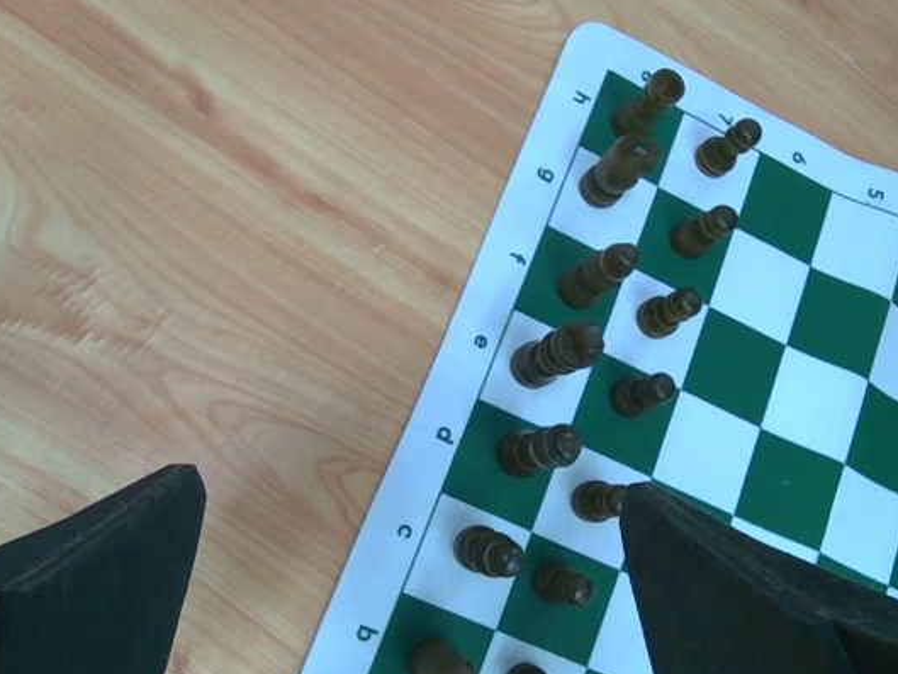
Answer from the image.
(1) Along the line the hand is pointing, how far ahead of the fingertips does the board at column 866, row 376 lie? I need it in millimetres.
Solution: The board at column 866, row 376 is 124 mm ahead.
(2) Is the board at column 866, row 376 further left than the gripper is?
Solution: no
